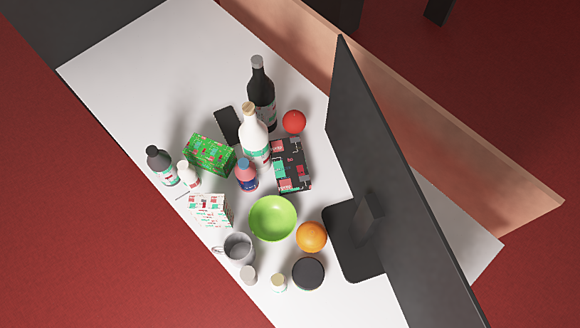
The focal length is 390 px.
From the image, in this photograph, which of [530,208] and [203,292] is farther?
[203,292]

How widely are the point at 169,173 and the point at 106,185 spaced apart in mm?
964

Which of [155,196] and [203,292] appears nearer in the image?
[203,292]

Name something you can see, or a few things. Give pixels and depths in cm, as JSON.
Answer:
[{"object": "bottle", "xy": [262, 94], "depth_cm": 102.6}, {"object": "box", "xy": [211, 210], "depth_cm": 93.1}, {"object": "phone", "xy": [228, 124], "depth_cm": 120.9}, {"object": "mug", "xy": [237, 250], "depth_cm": 104.8}]

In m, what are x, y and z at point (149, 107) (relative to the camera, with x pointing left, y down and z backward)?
(0.452, -0.183, -1.250)

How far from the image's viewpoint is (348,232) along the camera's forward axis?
1.059 metres

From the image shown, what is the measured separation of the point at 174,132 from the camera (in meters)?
1.209

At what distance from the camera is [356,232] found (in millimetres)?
977

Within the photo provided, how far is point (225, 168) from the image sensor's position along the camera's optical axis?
1.096 metres

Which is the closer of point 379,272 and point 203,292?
point 379,272

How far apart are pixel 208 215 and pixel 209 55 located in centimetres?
62.7

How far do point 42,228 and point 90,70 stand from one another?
2.905ft

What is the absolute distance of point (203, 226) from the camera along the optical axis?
3.499 feet

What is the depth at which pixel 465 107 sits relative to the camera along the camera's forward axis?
2.022 m

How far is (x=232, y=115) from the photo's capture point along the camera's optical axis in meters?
1.223

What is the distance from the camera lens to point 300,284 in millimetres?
978

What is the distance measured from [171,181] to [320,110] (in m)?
0.505

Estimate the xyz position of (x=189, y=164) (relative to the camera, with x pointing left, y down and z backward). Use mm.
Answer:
(272, 2, -1049)
